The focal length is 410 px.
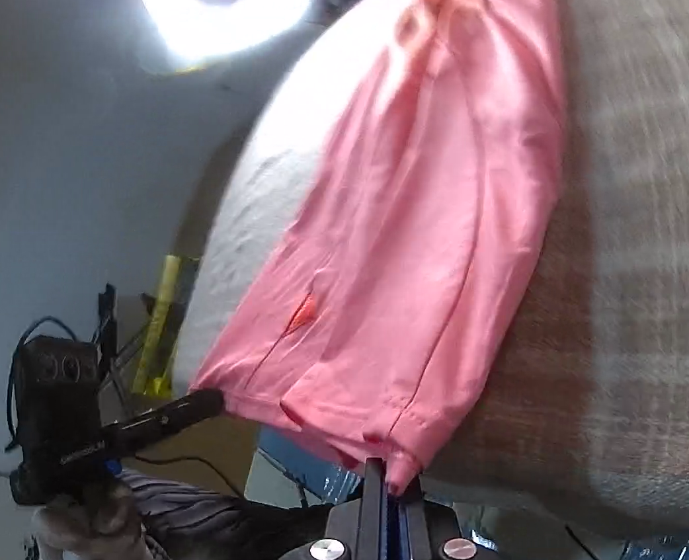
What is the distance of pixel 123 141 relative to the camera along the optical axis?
229.4 cm

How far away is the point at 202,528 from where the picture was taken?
0.370 metres

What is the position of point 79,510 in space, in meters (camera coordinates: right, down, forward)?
(-0.196, 0.148, 0.209)

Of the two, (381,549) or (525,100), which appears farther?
(525,100)

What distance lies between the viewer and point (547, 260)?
0.144m

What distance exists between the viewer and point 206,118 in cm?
251.2

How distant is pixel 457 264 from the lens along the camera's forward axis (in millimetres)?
157

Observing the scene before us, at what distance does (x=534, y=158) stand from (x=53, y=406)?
326 mm

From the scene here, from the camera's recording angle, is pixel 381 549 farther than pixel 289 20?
No

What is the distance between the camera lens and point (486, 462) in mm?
133

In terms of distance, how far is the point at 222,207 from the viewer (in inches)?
26.53

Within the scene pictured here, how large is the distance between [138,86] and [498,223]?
2.913m

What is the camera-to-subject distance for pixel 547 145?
15.4cm

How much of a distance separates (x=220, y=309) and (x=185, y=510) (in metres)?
0.237

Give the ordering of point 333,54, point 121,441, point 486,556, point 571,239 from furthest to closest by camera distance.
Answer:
point 333,54
point 121,441
point 571,239
point 486,556

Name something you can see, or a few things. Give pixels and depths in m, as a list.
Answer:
- pink garment (412, 233): 0.196 m

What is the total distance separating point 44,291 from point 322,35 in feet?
7.437

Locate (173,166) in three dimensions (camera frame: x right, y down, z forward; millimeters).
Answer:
(-1149, -804, 2525)
